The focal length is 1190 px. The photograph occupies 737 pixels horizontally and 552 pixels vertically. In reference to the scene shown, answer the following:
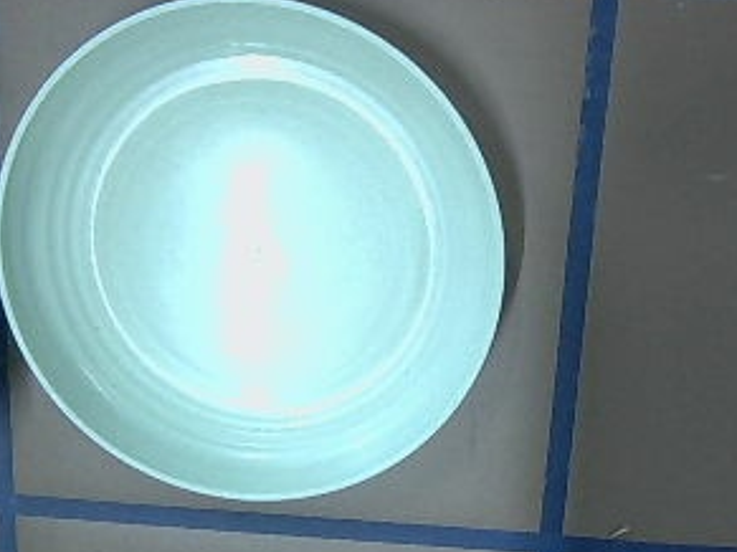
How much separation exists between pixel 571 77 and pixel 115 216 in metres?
0.187

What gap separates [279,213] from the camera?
47.6 centimetres

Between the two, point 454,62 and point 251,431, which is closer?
point 454,62

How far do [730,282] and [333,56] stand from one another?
0.180 m

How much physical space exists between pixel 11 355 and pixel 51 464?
0.166ft

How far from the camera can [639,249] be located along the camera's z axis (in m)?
0.470

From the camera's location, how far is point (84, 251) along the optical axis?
19.03 inches

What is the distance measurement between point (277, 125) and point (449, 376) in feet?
0.389

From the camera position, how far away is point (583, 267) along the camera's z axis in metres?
0.474

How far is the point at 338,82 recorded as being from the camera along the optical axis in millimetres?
456

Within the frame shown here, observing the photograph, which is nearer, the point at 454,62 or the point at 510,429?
the point at 454,62

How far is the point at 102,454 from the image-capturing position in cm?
51.7

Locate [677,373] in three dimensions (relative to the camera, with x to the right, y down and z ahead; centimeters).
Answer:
(12.7, 4.0, 48.0)

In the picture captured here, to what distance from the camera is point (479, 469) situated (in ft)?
1.641

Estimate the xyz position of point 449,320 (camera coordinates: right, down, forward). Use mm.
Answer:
(32, 18, 469)

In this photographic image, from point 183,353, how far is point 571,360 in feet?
0.522

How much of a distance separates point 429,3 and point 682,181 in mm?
120

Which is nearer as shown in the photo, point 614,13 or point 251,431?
point 614,13

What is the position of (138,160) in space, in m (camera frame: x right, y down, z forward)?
(-0.089, -0.045, 0.475)

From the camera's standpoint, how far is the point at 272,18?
0.445 m

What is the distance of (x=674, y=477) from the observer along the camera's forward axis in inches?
19.33
